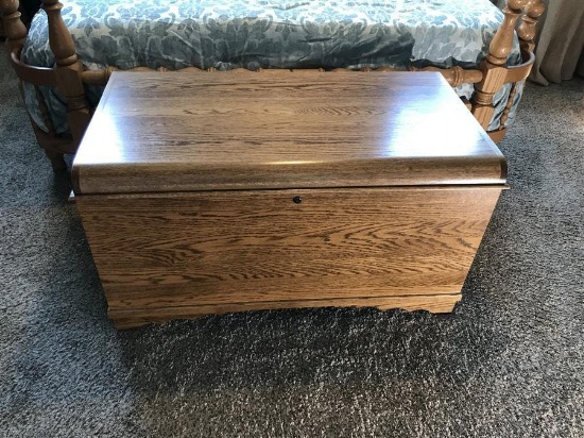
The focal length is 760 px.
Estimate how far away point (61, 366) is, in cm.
213.5
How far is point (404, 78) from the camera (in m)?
2.331
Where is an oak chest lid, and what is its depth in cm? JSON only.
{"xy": [280, 134], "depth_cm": 201.8}
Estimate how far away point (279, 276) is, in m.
2.142
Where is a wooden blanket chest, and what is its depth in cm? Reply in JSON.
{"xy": [282, 192], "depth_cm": 193.4}
